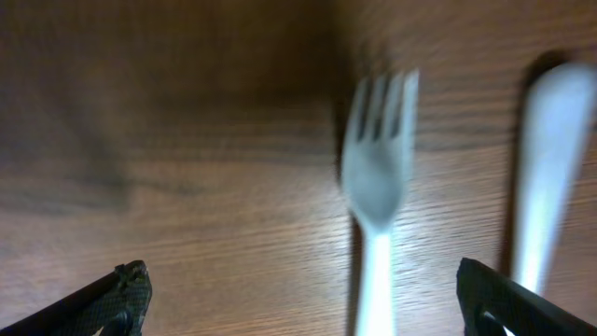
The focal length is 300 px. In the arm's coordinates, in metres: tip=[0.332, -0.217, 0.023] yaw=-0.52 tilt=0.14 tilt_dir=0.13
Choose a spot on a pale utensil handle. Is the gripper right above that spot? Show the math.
Pale utensil handle: pixel (376, 312)
Spot straight below the gripper: (287, 225)
Gap right in the image: about 0.041 m
Gap up in the image: about -0.045 m
Image right, in the arm's axes = (cos(yaw), sin(yaw)) = (cos(-0.52), sin(-0.52)) = (0.868, -0.497)
Image up, in the arm's axes = (-sin(yaw), cos(yaw)) = (0.497, 0.868)
Move = gap right * image right + gap up * image up = 0.041 * (0.868, -0.497) + (-0.045) * (0.497, 0.868) = (0.013, -0.059) m
Goal = tip + move = (0.332, -0.217) + (0.013, -0.059) = (0.345, -0.276) m
Distance to move = sqrt(0.013^2 + (-0.059)^2) = 0.060 m
Lined up (within 0.02 m)? 0.060 >= 0.02, so no
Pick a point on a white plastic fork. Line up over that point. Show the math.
White plastic fork: pixel (380, 130)
Spot straight below the gripper: (287, 225)
Gap right in the image: about 0.035 m
Gap up in the image: about 0.040 m
Image right, in the arm's axes = (cos(yaw), sin(yaw)) = (cos(-0.52), sin(-0.52)) = (0.868, -0.497)
Image up, in the arm's axes = (-sin(yaw), cos(yaw)) = (0.497, 0.868)
Move = gap right * image right + gap up * image up = 0.035 * (0.868, -0.497) + 0.040 * (0.497, 0.868) = (0.050, 0.017) m
Goal = tip + move = (0.332, -0.217) + (0.050, 0.017) = (0.382, -0.200) m
Distance to move = sqrt(0.050^2 + 0.017^2) = 0.053 m
Lined up before moving (within 0.02 m)? 0.053 >= 0.02, so no
